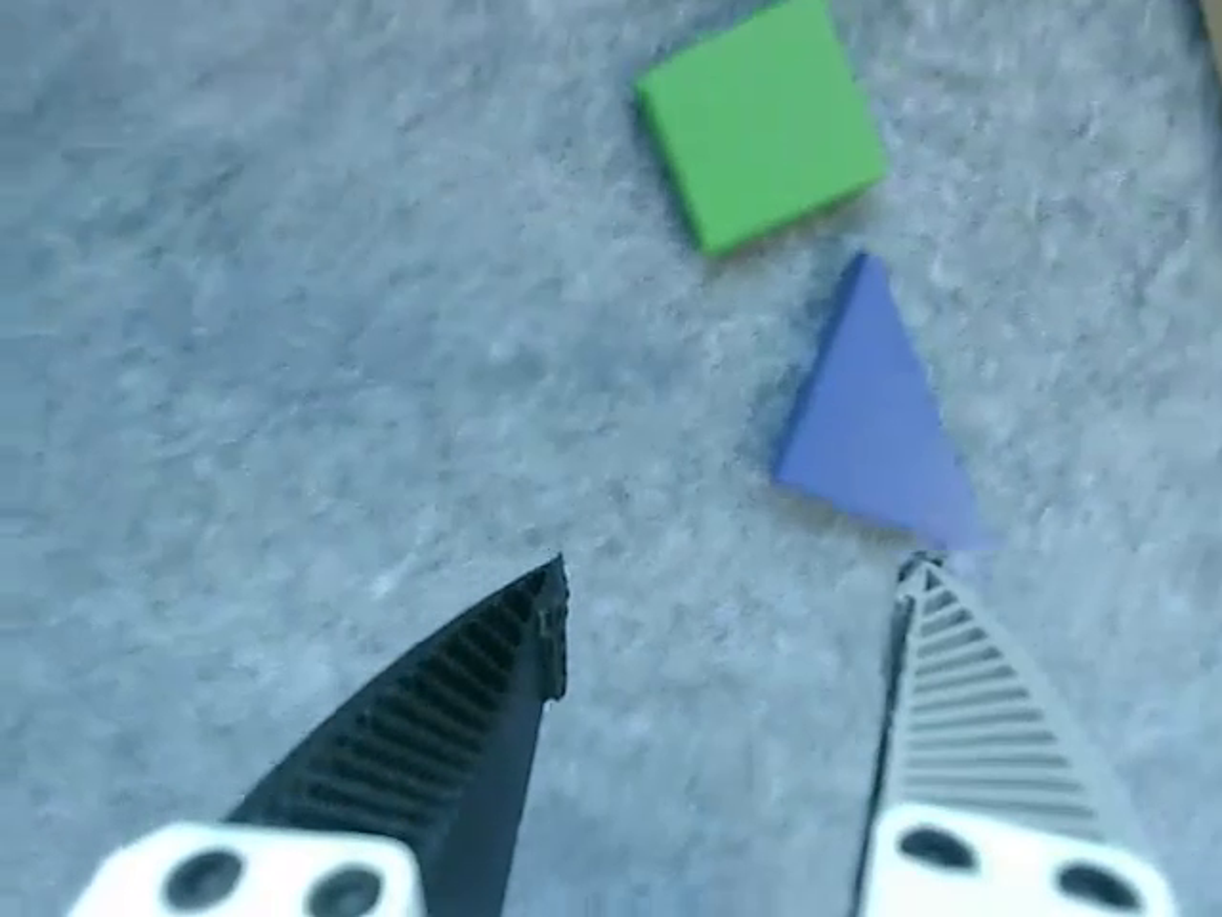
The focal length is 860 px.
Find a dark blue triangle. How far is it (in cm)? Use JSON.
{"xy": [871, 409], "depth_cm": 16.3}
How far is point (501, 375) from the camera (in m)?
0.18
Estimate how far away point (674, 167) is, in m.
0.16
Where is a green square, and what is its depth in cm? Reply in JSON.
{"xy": [758, 121], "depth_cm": 15.4}
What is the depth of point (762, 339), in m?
0.17
